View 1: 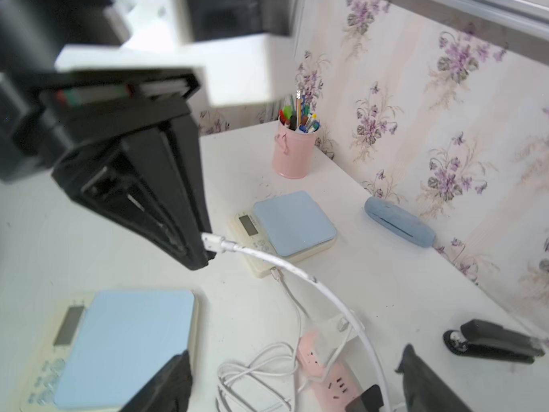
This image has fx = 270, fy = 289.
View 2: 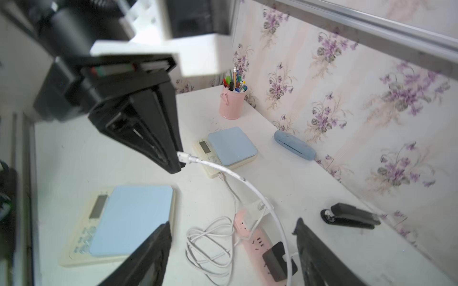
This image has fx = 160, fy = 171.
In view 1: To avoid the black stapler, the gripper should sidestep left.
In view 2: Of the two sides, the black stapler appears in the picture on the right.
